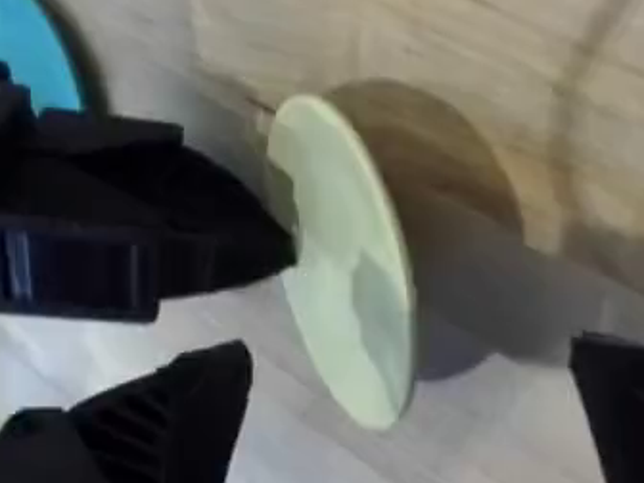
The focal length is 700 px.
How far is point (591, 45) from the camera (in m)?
0.196
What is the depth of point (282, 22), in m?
0.250
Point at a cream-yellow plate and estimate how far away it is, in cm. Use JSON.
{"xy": [349, 288], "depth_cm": 24.5}
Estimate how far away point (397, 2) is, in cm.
22.3
